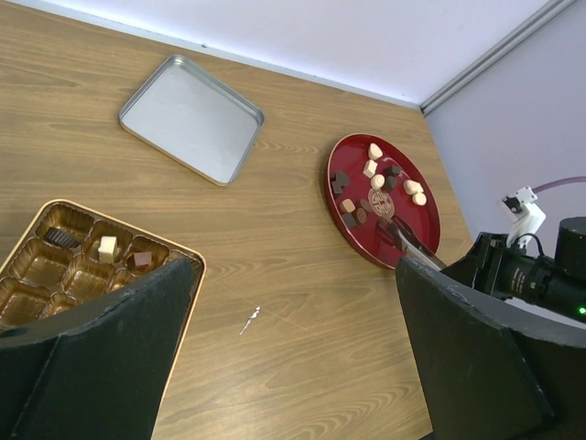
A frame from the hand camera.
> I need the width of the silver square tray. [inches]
7.4
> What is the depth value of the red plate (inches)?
28.8
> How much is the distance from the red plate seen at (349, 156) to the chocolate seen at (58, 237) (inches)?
20.8
